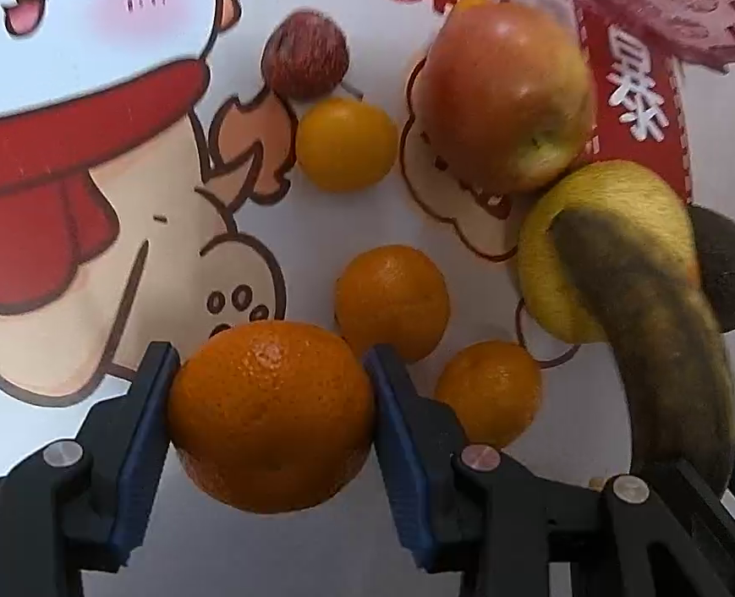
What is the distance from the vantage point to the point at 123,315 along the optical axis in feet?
0.529

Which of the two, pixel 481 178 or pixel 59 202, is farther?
pixel 481 178

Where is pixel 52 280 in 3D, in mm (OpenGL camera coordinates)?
(-105, 4, -152)

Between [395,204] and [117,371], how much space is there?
0.119m

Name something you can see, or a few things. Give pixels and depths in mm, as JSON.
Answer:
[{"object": "round orange tangerine", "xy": [270, 417], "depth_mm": 95}]

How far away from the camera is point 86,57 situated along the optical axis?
0.513 ft

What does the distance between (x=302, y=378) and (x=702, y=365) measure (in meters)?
0.107

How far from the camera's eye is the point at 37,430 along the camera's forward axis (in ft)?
0.487

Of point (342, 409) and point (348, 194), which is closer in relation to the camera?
point (342, 409)

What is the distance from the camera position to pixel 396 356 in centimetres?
11.5

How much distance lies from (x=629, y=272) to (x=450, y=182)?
0.090 meters

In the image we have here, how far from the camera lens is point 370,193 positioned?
19.5 cm

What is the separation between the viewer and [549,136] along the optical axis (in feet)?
0.535

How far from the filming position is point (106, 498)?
6.9 centimetres

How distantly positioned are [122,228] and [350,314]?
0.271 feet

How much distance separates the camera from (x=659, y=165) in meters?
0.263

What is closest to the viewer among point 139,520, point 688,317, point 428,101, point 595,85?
point 139,520

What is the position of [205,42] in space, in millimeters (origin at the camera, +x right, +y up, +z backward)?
(-59, 97, -173)
